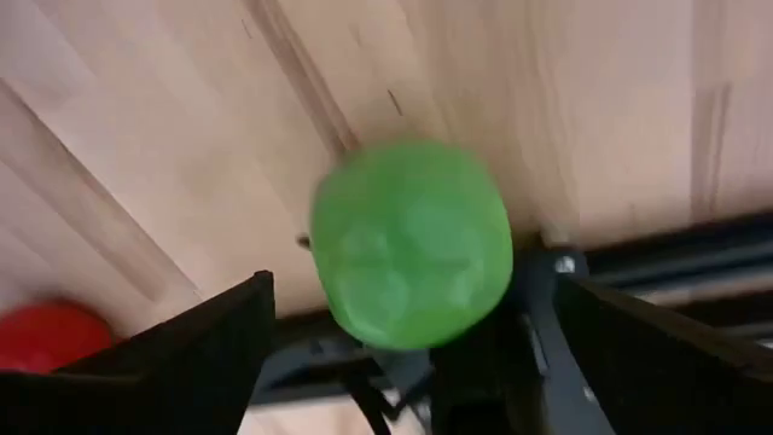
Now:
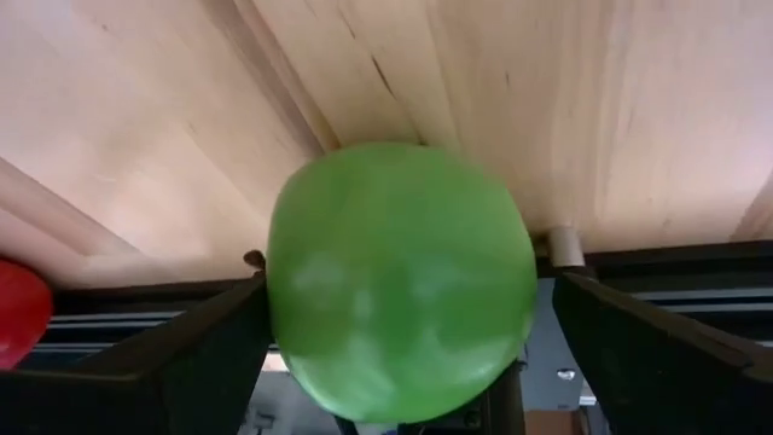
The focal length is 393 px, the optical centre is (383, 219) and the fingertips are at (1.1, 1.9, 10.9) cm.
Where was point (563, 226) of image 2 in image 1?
[551, 221]
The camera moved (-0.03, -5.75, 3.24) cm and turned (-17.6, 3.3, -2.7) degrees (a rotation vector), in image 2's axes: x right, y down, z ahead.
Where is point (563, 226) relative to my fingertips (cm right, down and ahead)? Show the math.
Same point in image 1: (551, 221)
Lens distortion: small
Corrected for the turn = (551, 221) rotated by (17.6, -3.3, 2.7) degrees = (534, 106)
Parallax in y = 106 - 226 = -120 px
Pixels from centre = 106 - 219 = -113 px
Depth = (focal length × move down - pixels from centre × move ahead) / parallax = (393 × (-5.75) - (-113) × 3.24) / (-120) = (-2259.75 - (-366.12)) / (-120) = -1893.63 / (-120) = 15.8 cm
Right of the camera = (x - centre x) × depth / focal length = (563 - 383) × 15.8 / 393 = 7.2 cm
Down from the camera = (y - centre y) × depth / focal length = (226 - 219) × 15.8 / 393 = 0.3 cm
From the fingertips = (right, down, depth) - fingertips = (7.2, 0.3, 15.8) - (1.1, 1.9, 10.9) = (6.1, -1.6, 4.9) cm
Between the fingers? no
